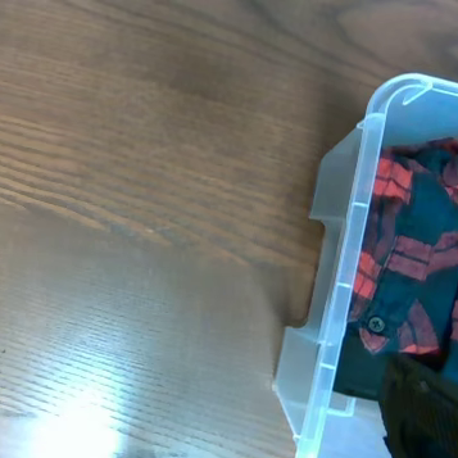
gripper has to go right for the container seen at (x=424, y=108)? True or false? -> true
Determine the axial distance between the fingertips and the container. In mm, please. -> ~218 mm
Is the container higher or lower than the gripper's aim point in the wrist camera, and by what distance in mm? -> up 24 mm
